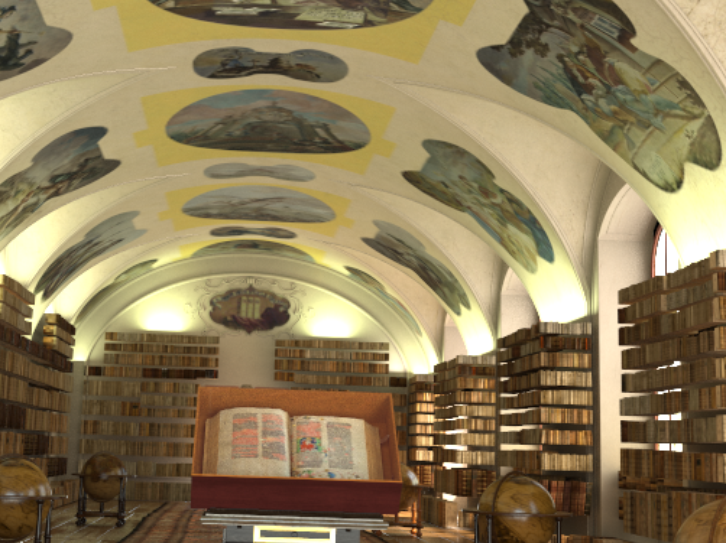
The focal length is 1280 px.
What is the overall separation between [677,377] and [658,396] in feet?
2.17

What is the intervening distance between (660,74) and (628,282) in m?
7.39

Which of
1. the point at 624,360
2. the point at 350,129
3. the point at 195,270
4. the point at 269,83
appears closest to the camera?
the point at 624,360

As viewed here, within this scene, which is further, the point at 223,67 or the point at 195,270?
the point at 195,270

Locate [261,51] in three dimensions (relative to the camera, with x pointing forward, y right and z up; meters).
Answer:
(19.15, -1.54, 3.33)

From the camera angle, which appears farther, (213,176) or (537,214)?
(213,176)

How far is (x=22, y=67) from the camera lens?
1716 cm

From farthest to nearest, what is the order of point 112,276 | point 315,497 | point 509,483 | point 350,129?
point 112,276, point 350,129, point 509,483, point 315,497

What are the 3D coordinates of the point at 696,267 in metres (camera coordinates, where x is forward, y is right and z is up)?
(14.72, 3.73, 0.05)

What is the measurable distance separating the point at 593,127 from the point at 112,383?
2308cm

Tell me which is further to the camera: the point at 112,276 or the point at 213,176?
the point at 112,276

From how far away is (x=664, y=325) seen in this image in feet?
50.9

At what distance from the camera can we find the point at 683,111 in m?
15.2

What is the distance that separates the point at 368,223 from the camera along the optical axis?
101ft

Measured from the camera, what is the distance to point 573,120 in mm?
17788

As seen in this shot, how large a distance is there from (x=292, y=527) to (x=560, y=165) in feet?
46.8

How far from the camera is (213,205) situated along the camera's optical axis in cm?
3129

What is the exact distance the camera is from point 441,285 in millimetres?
31893

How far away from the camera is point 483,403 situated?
98.0 ft

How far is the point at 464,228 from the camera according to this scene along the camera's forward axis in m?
28.7

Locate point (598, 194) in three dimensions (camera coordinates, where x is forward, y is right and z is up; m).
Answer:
(21.61, 3.90, 1.30)

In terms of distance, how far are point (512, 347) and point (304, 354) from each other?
15130 mm

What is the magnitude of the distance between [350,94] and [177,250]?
17.0 meters
